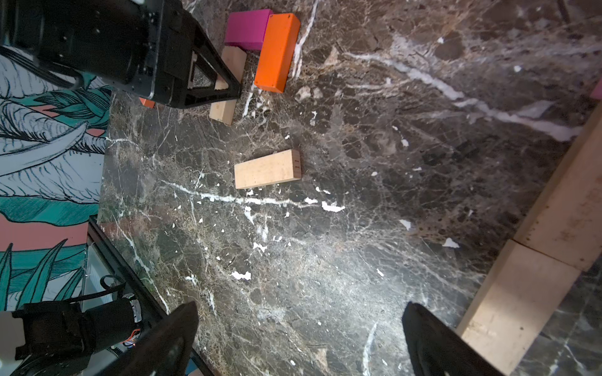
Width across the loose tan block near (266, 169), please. 1.0 inches
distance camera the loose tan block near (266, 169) 8.0 inches
